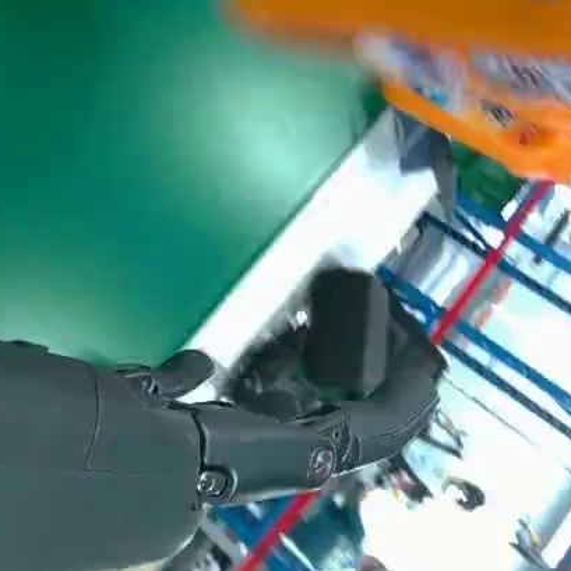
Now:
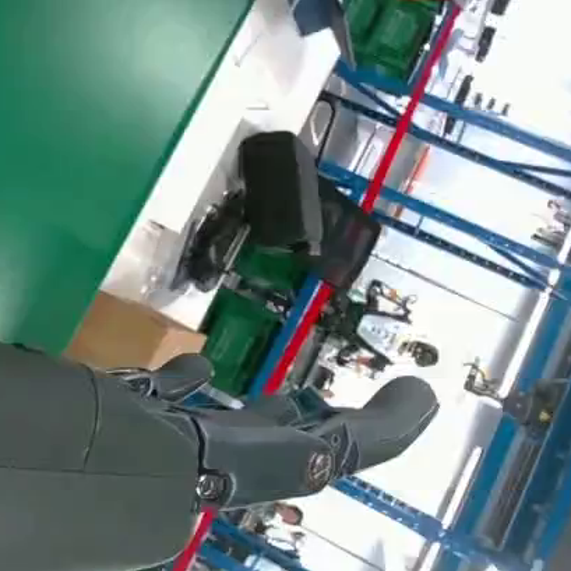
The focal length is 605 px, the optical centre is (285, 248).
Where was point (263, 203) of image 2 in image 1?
[324, 339]
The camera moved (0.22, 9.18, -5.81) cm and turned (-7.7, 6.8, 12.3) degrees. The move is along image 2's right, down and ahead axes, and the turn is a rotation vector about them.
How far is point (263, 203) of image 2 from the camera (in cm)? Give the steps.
Same point in image 1: (324, 339)
Lens distortion: small
Corrected for the turn = (324, 339) rotated by (7.7, -6.8, -12.3) degrees = (262, 255)
Disparity in y = 255 - 203 = 52 px
Pixels from centre = 255 - 248 = 7 px
Depth = (focal length * move down - pixels from centre * move ahead) / disparity = (605 * 9.18 - 7 * (-5.81)) / 52 = (5553.9 - (-40.67)) / 52 = 5594.57 / 52 = 107.6 cm
